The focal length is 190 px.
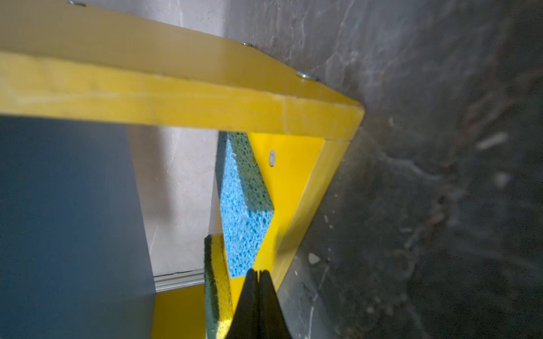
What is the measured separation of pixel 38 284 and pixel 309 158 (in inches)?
5.86

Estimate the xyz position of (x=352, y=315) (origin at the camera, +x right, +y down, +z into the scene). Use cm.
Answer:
(3.5, 5.1, 7.2)

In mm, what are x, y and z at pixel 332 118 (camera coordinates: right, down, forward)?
(24, -16, 63)

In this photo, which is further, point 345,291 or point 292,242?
point 292,242

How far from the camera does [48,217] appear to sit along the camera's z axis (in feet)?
0.35

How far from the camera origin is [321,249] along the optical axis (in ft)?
0.29

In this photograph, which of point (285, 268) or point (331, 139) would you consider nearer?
point (331, 139)

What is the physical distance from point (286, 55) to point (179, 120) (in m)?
0.10

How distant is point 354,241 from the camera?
71 millimetres

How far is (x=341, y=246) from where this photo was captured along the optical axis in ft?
0.25

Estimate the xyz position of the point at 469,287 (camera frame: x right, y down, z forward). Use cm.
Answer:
(4.6, 2.4, 4.2)

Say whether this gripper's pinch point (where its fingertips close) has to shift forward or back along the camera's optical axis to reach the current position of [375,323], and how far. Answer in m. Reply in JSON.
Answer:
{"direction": "back", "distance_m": 0.032}

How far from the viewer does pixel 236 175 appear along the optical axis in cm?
12.6

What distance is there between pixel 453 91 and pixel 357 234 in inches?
1.88

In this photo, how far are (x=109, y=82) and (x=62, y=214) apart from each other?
0.13 metres

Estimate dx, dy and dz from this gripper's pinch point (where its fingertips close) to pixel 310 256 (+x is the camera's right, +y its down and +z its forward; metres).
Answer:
(0.027, -0.009, 0.002)

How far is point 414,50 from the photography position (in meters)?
0.05

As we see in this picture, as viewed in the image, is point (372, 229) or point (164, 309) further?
point (164, 309)

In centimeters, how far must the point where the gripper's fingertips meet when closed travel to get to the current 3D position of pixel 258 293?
1.9

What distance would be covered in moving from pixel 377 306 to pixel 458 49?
0.07 m

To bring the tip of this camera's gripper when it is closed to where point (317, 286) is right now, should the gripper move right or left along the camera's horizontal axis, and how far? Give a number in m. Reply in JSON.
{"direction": "right", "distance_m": 0.029}

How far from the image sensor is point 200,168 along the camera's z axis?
19.80 inches

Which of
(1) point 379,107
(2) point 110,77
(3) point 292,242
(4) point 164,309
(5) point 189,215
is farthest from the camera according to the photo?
(5) point 189,215

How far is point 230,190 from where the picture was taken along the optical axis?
0.472ft

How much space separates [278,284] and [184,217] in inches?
20.93

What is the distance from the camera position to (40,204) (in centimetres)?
10.1

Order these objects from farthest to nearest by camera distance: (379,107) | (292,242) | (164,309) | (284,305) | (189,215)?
(189,215), (164,309), (284,305), (292,242), (379,107)
